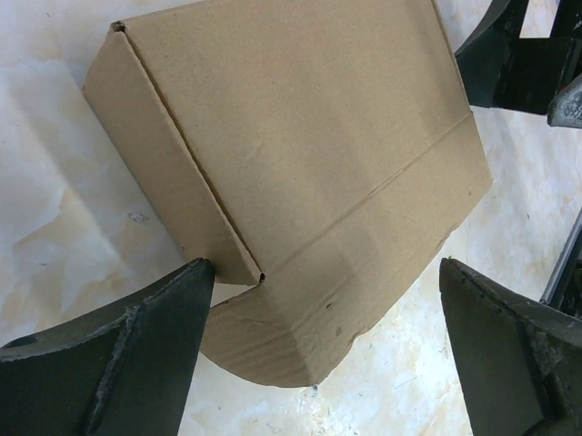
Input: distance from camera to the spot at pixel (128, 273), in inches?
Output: About 6.5 in.
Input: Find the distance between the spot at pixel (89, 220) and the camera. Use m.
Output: About 0.158 m.
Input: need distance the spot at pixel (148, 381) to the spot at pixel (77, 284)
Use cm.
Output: About 7.2 cm.
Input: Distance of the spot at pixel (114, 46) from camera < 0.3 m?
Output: Yes.
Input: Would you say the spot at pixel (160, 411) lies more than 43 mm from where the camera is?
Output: Yes.
